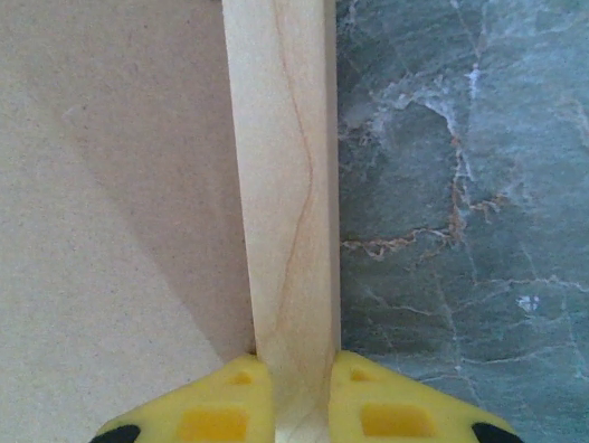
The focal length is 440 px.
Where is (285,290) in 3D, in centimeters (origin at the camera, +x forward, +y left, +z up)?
(8.5, 0.2, -1.3)

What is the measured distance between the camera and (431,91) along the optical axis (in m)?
0.075

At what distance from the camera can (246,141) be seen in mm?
77

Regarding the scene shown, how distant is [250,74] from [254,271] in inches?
1.44

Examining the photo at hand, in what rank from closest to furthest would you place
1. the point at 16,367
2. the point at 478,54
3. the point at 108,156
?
1. the point at 478,54
2. the point at 108,156
3. the point at 16,367

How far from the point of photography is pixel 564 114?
2.85 inches

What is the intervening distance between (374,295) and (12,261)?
0.090 meters

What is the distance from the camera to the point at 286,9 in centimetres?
6.8

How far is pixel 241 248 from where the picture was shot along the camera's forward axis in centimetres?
9.7

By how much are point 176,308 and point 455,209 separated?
6.8cm

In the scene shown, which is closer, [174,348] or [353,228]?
[353,228]

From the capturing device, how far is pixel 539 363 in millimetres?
91

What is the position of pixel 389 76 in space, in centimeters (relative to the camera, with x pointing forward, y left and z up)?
(7.6, -1.7, 2.5)

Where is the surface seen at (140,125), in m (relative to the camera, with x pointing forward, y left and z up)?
(0.091, 0.032, 0.020)

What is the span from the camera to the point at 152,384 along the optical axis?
117 millimetres

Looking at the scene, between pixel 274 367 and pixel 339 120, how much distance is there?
1.93 inches

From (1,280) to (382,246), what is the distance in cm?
9.7

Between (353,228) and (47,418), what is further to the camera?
(47,418)

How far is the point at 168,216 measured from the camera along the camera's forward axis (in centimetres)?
9.8

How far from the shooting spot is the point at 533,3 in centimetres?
6.7

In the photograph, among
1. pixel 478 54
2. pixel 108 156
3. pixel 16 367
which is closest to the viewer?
pixel 478 54

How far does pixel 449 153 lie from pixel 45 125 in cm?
8.5
